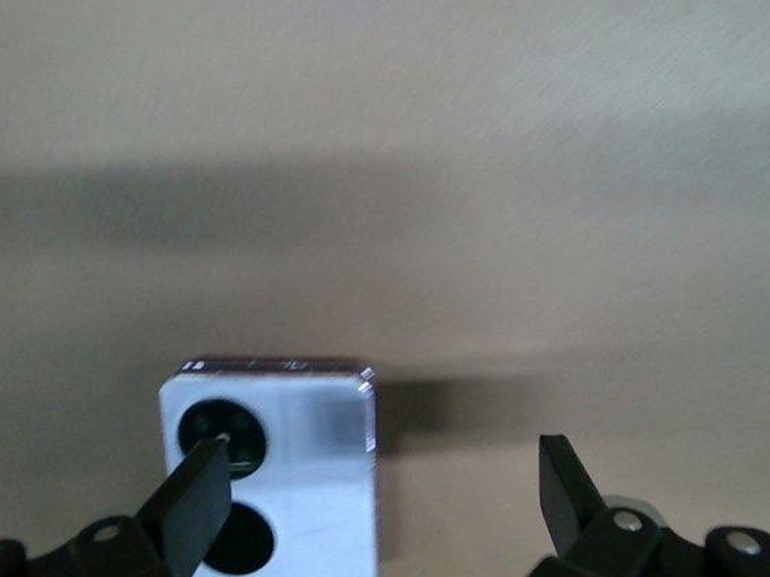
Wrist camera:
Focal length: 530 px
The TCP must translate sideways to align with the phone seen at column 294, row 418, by 0.032 m left.
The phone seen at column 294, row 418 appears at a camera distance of 0.180 m.
